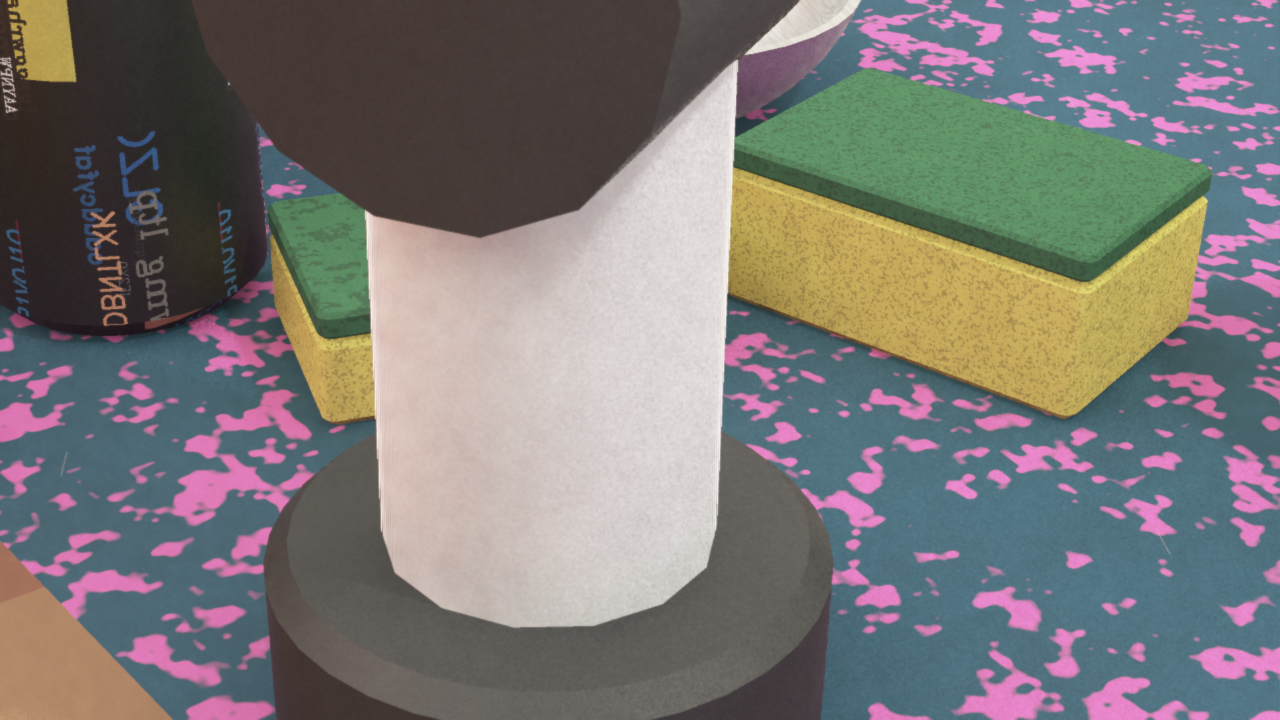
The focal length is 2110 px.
Q: Need to know the nearer one: the sponge seen at (966, 236) or point (1128, 54). Reply in plain English.
A: Measured from the camera, the closer of the sponge seen at (966, 236) and point (1128, 54) is the sponge seen at (966, 236).
Q: Camera-to-point (321, 472) range? Reply in plain English.
A: The camera sees point (321, 472) at a depth of 14.0 inches.
Q: Camera distance of point (775, 450)? Reply in plain English.
A: The range from the camera to point (775, 450) is 16.9 inches.
Q: Determine whether point (367, 567) is positioned farther from the camera than point (966, 250). Write 1 for yes and 0 for no.
A: 0
Q: Distance of point (220, 443) from the lens? Reply in plain English.
A: Measured from the camera, point (220, 443) is 16.8 inches away.
Q: Check whether the distance from the camera to point (448, 671) is below 7 inches. Write 1 for yes and 0 for no.
A: 0
Q: How far do you reckon the sponge seen at (966, 236) is from point (775, 450)? Reply in plain English.
A: Between the sponge seen at (966, 236) and point (775, 450), the distance is 2.4 inches.
